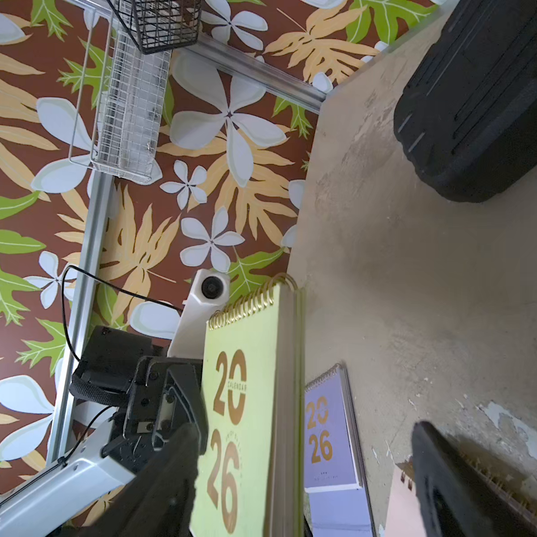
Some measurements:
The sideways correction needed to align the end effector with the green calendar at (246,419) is 3 cm left.
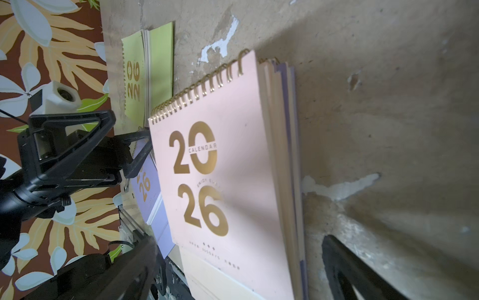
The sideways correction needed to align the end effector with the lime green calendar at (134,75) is 21 cm left.
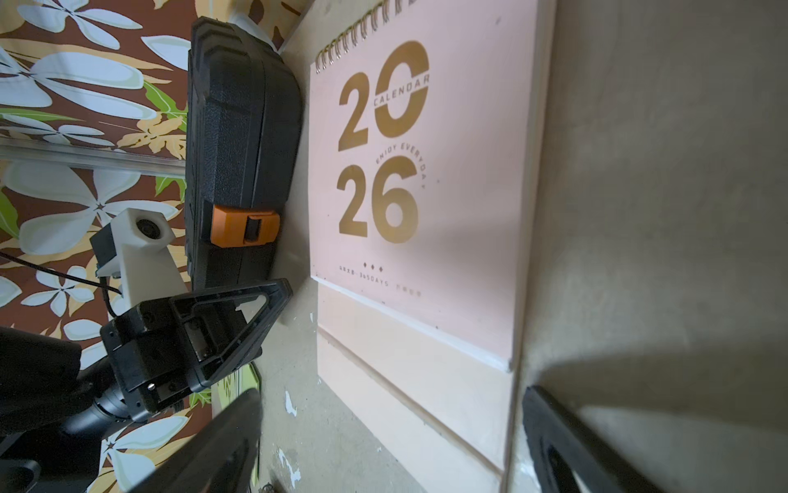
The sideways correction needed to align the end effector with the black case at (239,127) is 11 cm left.
